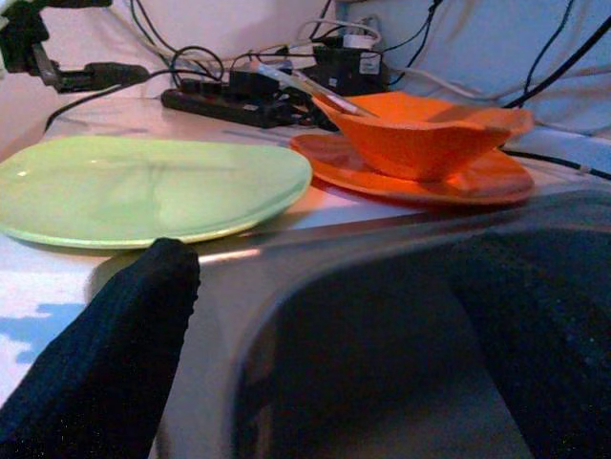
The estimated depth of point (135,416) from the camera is 6.7 centimeters.
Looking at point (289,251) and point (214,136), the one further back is point (214,136).
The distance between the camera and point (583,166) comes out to 40.8 centimeters.
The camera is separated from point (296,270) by 21.1 centimeters.
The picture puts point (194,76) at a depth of 75.7 centimeters.
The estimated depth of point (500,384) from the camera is 7.8 centimeters.
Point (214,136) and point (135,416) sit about 46.5 centimeters from each other.
